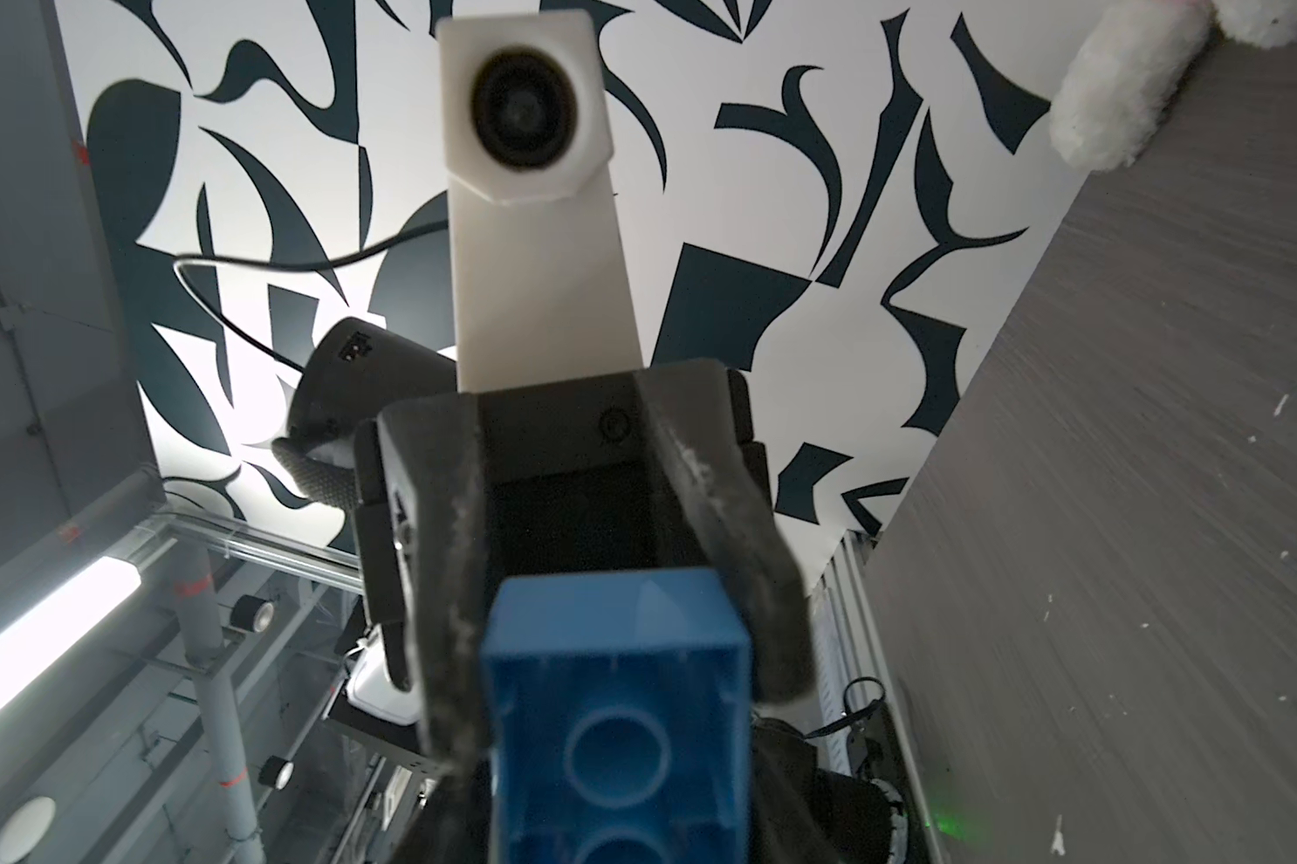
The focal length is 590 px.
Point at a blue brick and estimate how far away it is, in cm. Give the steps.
Position in the image: (620, 653)
Edge pixels: (496, 762), (748, 762)
Size in pixels = 748 − 496 = 252 px
True size ≈ 3.3 cm
Depth = focal length × true size / size in pixels = 590 × 3.3 / 252 = 7.7 cm
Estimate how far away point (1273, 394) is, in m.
0.277
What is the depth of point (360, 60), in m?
0.518
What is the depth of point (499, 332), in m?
0.141
